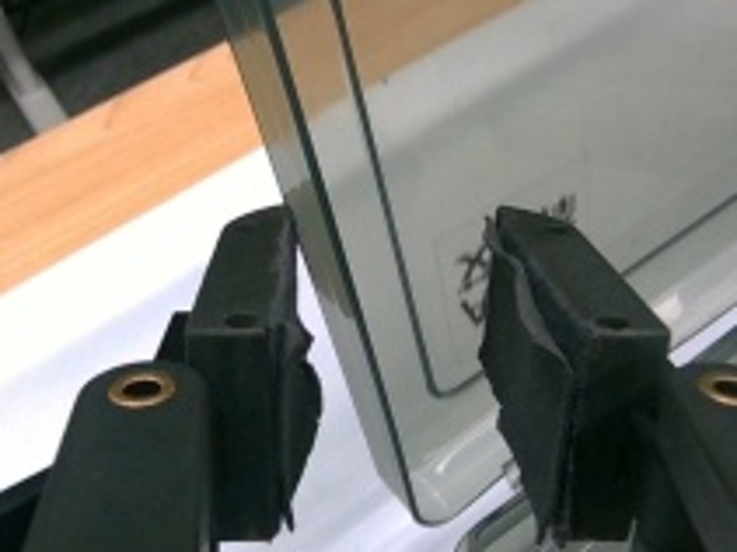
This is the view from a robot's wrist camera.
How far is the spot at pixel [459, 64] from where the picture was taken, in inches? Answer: 4.1 in.
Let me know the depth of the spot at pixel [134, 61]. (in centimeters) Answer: 159.9 cm.
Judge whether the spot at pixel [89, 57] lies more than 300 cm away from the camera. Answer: No.
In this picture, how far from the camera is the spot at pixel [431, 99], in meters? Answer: 0.103 m.
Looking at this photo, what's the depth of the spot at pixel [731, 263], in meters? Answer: 0.167 m.
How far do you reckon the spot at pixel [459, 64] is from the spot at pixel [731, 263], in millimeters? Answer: 95 mm.
